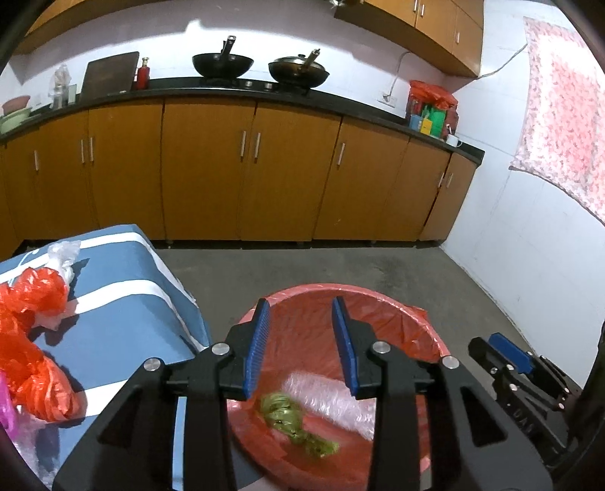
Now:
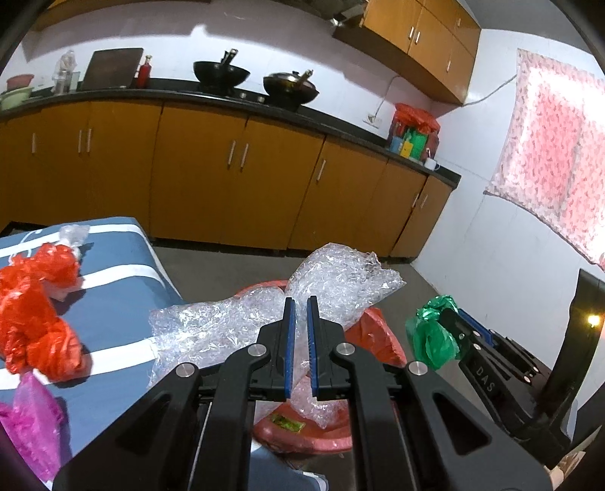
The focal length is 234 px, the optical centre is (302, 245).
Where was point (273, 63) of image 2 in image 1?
[277, 48]
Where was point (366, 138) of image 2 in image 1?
[384, 117]
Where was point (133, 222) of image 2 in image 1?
[133, 229]
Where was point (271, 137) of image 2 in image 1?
[284, 123]
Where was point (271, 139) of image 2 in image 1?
[284, 125]
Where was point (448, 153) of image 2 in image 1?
[468, 128]
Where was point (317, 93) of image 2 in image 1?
[326, 74]
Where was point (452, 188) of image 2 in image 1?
[477, 165]
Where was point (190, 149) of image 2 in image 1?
[197, 145]
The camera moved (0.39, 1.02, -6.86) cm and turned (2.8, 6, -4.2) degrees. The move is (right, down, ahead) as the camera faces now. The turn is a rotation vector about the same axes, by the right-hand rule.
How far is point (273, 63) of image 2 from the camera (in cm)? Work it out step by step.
In image 1: (277, 48)
Lens distortion: too large to triangulate
Estimated depth ~ 116.3 cm
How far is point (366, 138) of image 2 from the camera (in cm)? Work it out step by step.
In image 1: (384, 117)
Lens distortion: too large to triangulate
Estimated depth ~ 165.6 cm
